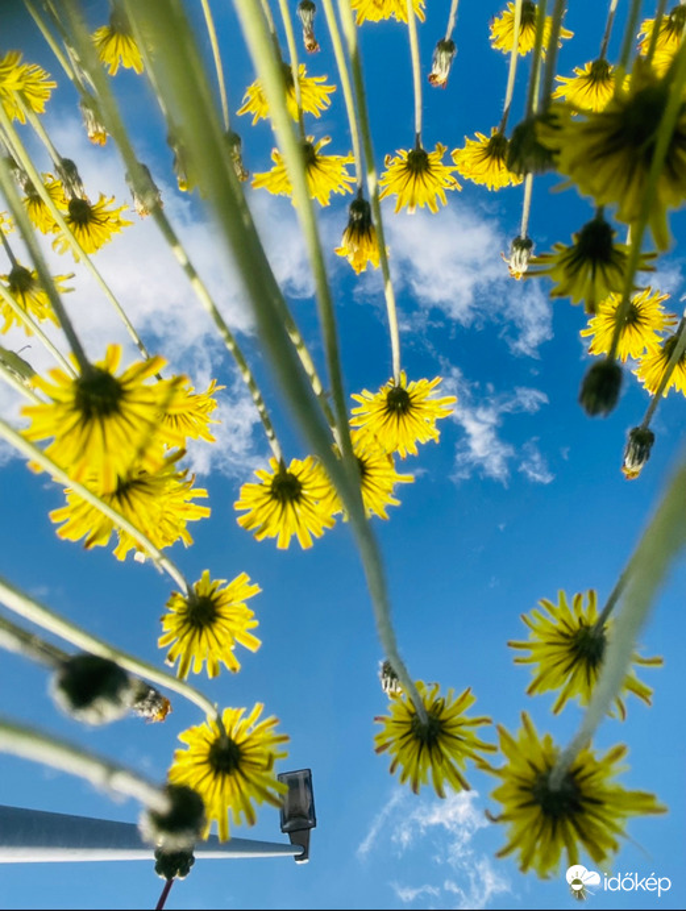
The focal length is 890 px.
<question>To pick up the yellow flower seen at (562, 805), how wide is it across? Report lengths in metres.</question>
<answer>0.032 metres.</answer>
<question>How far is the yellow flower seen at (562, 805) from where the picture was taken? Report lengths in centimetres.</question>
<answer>16.1 centimetres.</answer>
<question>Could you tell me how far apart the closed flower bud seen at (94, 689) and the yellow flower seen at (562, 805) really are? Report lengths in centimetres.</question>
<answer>8.6 centimetres.</answer>
